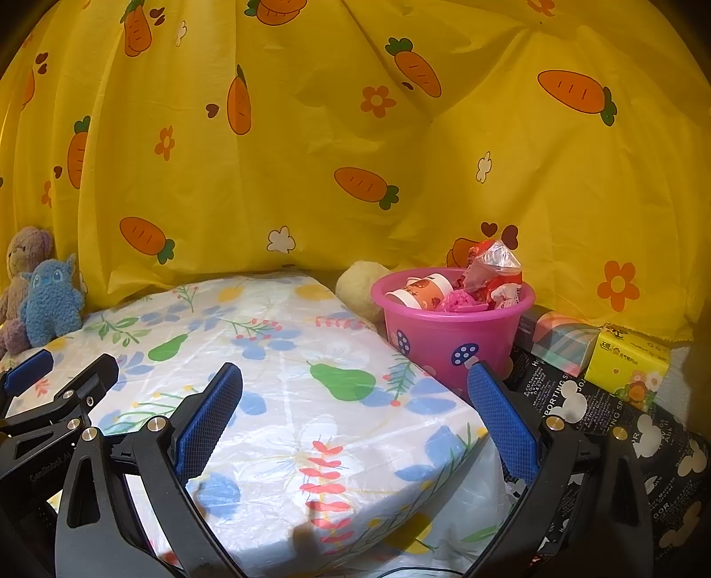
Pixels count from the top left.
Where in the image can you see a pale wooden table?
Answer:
not in frame
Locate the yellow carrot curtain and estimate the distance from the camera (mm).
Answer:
(355, 133), 594 mm
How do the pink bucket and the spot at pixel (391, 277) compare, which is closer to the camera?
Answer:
pink bucket
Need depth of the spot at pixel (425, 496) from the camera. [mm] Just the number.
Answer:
184
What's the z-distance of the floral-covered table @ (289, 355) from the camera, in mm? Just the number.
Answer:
359
